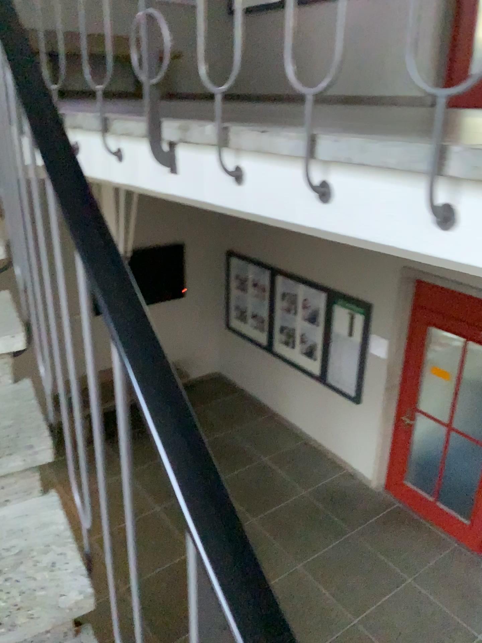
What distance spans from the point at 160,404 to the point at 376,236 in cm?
74

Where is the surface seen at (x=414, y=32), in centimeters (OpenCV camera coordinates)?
(135, -218, 415)

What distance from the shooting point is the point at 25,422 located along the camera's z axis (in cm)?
133

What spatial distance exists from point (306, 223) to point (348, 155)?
22 cm

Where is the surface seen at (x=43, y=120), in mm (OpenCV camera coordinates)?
(-346, -339, 939)

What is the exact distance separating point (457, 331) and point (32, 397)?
13.3 ft

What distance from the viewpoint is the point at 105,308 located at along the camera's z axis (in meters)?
0.62

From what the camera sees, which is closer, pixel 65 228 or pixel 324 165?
pixel 65 228

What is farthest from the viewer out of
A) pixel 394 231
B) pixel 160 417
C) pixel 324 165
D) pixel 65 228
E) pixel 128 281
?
pixel 324 165

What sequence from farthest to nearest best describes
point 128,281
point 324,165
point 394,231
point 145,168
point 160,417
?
point 145,168, point 324,165, point 394,231, point 128,281, point 160,417

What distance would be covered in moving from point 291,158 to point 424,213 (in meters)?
0.34

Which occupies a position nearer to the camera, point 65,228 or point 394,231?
point 65,228

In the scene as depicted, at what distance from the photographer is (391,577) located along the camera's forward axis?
15.6 ft

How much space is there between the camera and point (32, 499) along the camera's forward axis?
1271 mm

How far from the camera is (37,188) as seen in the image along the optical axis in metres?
1.15

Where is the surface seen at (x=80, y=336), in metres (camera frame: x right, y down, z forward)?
(-0.25, 0.03, 0.84)

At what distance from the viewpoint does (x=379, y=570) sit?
484 centimetres

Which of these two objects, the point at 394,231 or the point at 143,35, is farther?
the point at 143,35

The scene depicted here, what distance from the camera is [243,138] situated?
1.27 m

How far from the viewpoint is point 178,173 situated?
5.18 feet

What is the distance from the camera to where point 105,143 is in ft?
5.93

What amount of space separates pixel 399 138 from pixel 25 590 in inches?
45.4

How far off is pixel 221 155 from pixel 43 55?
91cm
